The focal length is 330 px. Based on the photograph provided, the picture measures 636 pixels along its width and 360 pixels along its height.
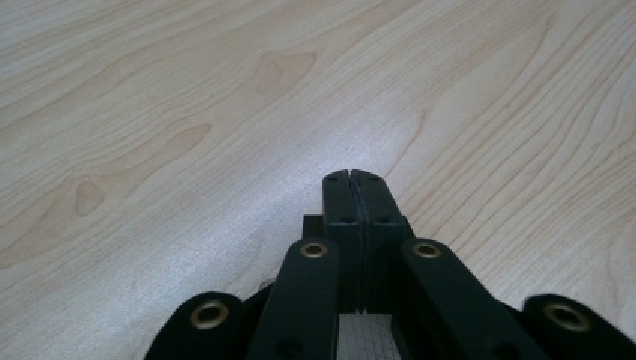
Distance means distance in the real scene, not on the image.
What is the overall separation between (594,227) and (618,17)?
0.146 m

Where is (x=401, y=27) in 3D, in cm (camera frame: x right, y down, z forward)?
(4.7, -8.7, 18.5)

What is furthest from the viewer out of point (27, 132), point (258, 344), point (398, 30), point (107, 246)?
point (398, 30)

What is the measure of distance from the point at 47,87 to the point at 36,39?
0.035 meters

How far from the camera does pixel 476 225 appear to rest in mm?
136

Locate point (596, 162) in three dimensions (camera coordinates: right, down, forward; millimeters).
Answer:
(130, -8, 151)

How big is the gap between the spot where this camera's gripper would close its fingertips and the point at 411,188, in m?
0.042

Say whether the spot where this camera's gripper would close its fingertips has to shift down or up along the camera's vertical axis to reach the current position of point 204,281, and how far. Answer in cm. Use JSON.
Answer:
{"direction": "down", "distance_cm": 3.1}

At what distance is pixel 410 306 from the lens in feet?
0.224

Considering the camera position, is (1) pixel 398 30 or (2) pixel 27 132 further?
(1) pixel 398 30

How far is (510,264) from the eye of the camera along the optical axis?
0.129m

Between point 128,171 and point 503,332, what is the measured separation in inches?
5.72

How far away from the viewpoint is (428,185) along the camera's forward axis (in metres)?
0.143

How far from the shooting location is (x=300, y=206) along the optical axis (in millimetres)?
137

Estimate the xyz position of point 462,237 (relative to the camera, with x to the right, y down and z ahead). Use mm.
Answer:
(59, 24, 133)

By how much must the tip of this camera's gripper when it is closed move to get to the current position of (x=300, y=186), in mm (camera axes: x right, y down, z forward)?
(-17, -5, 27)

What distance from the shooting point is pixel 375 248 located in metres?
0.081

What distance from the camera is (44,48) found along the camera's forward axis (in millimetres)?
167

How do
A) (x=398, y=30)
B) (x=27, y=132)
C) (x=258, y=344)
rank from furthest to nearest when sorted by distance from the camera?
(x=398, y=30) > (x=27, y=132) > (x=258, y=344)

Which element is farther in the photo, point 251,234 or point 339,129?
point 339,129

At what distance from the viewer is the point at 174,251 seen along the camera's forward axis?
12.6cm

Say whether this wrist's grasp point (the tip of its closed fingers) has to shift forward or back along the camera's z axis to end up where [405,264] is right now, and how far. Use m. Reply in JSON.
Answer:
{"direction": "back", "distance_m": 0.044}

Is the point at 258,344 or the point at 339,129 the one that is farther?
the point at 339,129

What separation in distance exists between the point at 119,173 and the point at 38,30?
0.344 feet

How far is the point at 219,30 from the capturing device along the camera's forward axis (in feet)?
0.584

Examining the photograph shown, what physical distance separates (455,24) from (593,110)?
8.5 cm

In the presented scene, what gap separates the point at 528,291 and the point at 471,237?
0.028 metres
